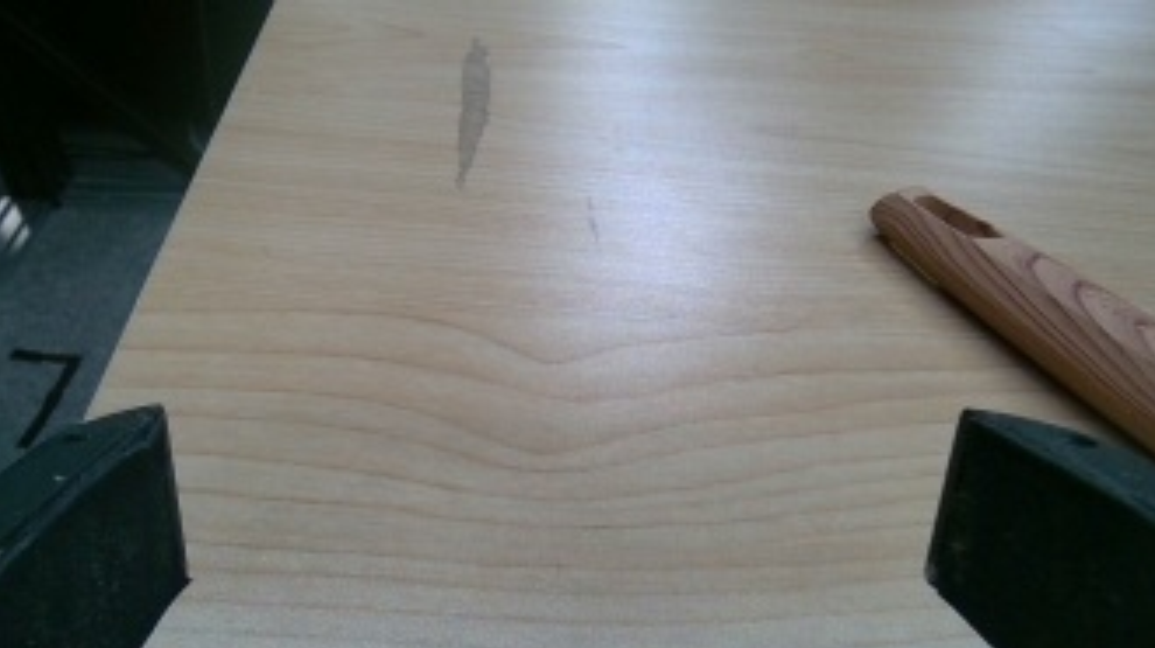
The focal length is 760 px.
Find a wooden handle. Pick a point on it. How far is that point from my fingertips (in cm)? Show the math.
Where the fingertips would meet: at (543, 433), depth: about 11.2 cm
Wooden handle: at (1128, 362), depth: about 15.2 cm
Forward = object depth - fingertip depth = 15.2 - 11.2 = 4.0 cm
Right of the fingertips: about 12.2 cm
Down from the fingertips: about -1.4 cm
Distance = sqrt(forward^2 + right^2 + down^2) = sqrt(4.0^2 + 12.2^2 + (-1.4)^2) = 12.9 cm
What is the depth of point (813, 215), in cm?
20.7
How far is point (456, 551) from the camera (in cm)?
13.3
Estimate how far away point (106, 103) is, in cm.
121.5
